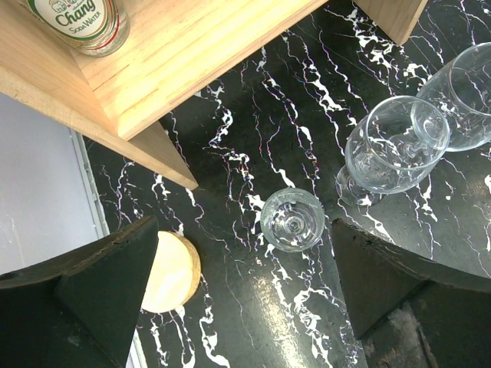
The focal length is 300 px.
Is it a move to the right to line the TCP up with the small round wooden disc?
nope

gripper pushed 4 cm where it points... still short of the small round wooden disc?
yep

